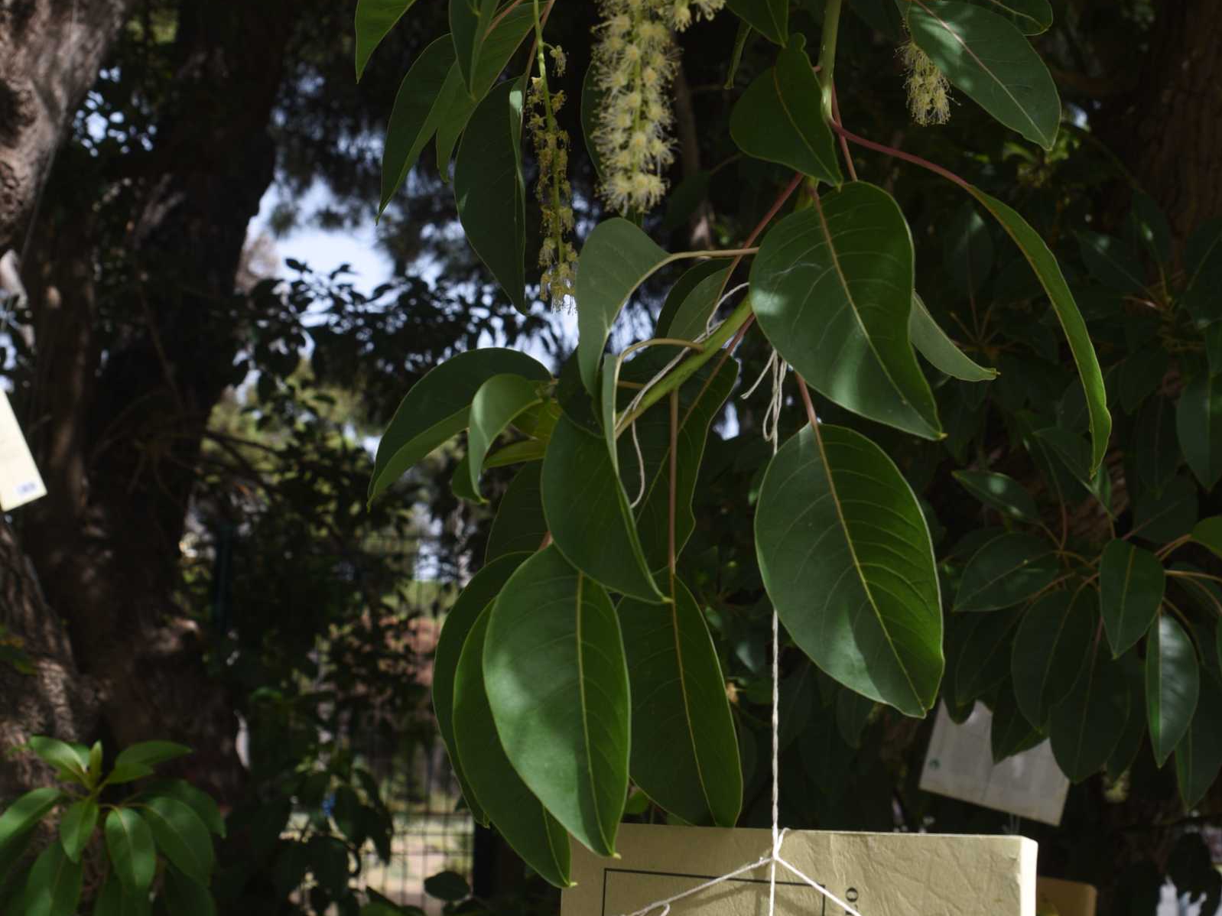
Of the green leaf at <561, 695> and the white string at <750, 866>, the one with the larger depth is the white string.
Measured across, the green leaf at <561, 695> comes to 58 mm.
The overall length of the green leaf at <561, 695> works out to 130 mm.
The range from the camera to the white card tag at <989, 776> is 2133 mm.
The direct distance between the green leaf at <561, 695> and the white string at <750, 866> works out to 203 mm.
